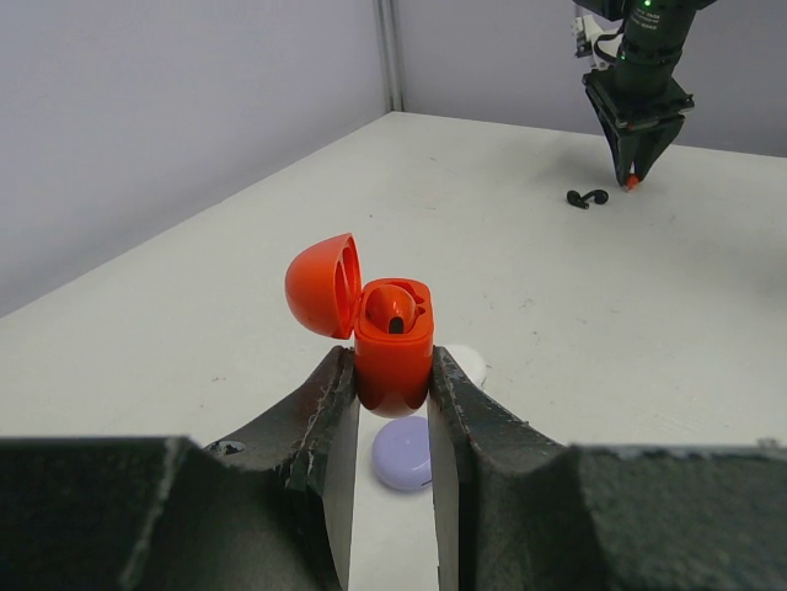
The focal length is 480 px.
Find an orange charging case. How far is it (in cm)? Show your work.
Pixel: (389, 314)
Opposite edges: (316, 244), (427, 387)
Span in pixels = √((427 - 316)² + (387 - 244)²) = 181 px
Real span ≈ 4.8 cm
Distance from the camera = focal length · real span / span in pixels = 480 · 4.8 / 181 = 12.7 cm
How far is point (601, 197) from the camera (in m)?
0.540
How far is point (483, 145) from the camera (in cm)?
71.7
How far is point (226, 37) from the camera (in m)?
0.646
